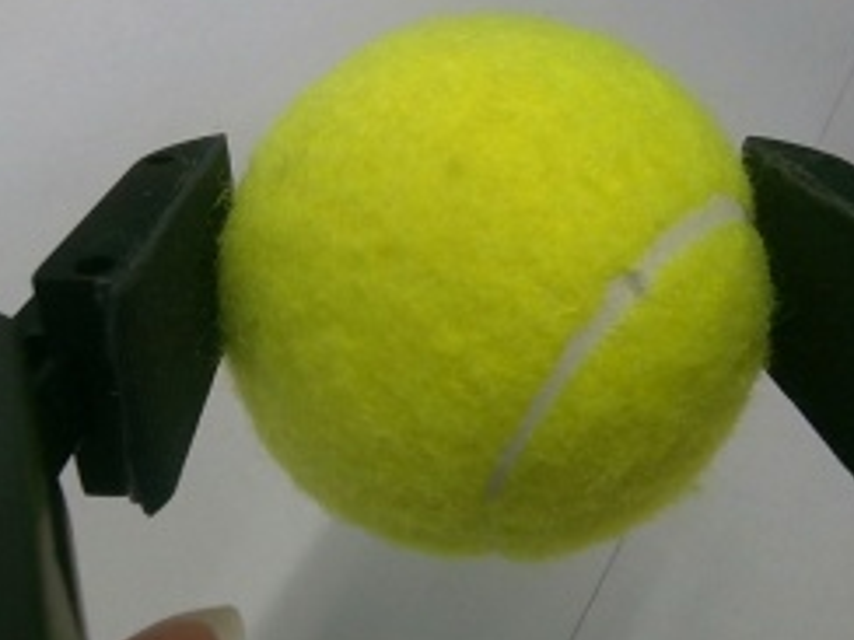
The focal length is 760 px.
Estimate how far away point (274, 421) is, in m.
0.093
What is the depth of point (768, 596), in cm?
17.9
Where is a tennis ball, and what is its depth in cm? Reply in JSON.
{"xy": [491, 281], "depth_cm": 7.8}
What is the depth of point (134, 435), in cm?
8.0
